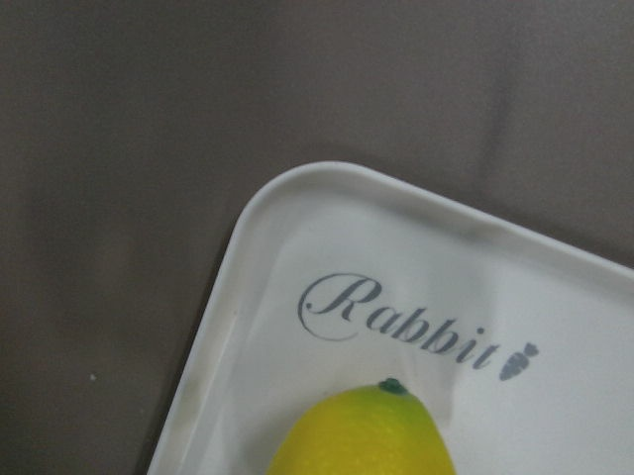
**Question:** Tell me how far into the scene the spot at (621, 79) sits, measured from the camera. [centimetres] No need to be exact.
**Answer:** ~16cm

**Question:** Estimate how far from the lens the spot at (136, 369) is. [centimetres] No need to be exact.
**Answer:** ~18cm

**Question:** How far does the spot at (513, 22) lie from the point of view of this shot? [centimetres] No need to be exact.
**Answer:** ~16cm

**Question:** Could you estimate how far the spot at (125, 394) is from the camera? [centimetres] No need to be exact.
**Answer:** ~18cm

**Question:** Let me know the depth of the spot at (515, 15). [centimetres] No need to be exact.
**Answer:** ~16cm

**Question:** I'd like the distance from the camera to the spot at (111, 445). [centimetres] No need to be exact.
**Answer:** ~18cm

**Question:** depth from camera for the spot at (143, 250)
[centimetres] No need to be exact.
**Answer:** ~17cm

